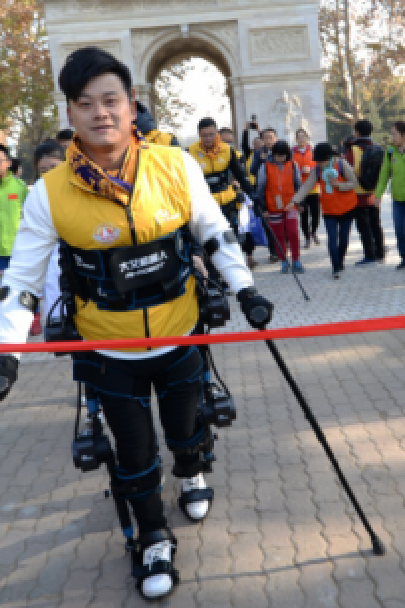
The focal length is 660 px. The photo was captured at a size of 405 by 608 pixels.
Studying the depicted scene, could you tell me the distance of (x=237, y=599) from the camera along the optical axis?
2827 mm

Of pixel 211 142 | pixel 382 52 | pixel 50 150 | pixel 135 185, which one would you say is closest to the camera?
pixel 135 185

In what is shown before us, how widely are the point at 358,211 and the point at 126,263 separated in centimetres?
743

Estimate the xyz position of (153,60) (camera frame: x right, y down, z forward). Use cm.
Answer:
(-175, -882, 2336)

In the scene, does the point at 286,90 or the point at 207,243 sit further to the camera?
the point at 286,90

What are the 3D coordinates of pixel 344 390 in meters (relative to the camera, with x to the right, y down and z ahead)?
(1.04, 0.61, 4.86)

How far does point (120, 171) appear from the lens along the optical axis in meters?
2.58

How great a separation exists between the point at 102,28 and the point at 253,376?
61.7 feet

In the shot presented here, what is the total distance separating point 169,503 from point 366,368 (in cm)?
220

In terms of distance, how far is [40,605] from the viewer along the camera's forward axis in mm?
3015

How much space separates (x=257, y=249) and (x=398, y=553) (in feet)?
35.8

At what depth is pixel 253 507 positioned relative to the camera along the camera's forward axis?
3.49 m

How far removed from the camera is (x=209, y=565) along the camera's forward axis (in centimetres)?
310

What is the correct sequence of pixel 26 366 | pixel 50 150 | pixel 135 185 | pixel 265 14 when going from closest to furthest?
1. pixel 135 185
2. pixel 50 150
3. pixel 26 366
4. pixel 265 14

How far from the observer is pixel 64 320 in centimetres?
298

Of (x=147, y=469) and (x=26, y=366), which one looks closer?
(x=147, y=469)

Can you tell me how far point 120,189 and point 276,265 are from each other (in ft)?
28.2

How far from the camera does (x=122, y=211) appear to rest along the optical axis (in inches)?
99.2

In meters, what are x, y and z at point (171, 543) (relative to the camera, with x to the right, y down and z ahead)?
(-0.13, 1.05, 3.09)

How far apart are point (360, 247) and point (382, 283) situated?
11.9ft

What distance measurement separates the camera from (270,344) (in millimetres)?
2508

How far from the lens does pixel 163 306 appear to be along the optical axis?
2.69 m
